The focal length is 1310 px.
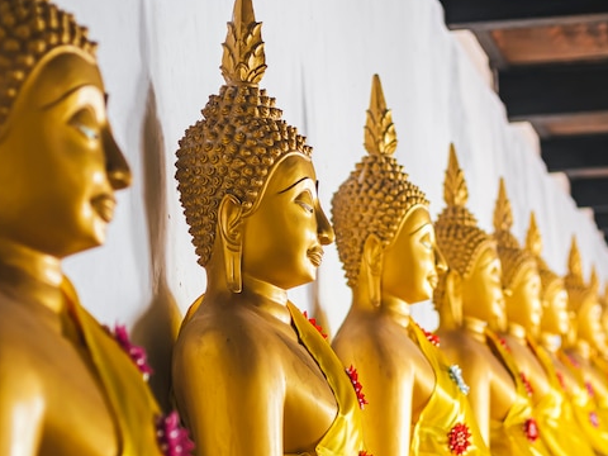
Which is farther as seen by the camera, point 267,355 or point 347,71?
point 347,71

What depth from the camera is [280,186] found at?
201 cm

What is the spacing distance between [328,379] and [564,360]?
268cm

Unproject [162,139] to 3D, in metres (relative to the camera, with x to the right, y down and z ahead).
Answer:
(-0.24, -0.15, 2.23)

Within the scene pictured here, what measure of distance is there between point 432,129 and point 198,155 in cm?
251

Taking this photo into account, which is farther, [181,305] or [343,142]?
[343,142]

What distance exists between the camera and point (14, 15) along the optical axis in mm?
1432

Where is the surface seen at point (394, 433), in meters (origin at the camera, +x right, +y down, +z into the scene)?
(0.17, 0.39, 2.51)

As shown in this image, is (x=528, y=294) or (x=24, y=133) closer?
(x=24, y=133)

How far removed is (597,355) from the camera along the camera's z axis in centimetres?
553

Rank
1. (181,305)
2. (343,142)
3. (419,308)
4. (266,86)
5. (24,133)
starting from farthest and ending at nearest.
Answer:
(419,308)
(343,142)
(266,86)
(181,305)
(24,133)

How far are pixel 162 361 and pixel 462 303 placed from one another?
1.45 meters

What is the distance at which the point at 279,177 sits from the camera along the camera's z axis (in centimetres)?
201

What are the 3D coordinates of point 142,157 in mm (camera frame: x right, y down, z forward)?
(-262, -114, 2135)

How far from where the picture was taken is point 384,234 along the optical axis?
2727 mm

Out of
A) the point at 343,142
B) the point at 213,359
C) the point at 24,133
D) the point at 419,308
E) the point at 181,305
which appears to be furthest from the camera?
the point at 419,308

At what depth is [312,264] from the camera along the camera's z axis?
6.77 feet

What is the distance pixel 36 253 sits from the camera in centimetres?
148

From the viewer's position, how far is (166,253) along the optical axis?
2212mm

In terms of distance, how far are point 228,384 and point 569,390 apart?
2524mm

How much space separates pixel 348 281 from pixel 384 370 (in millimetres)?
297

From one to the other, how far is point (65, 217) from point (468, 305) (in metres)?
2.08

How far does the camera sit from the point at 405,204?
2.74 m
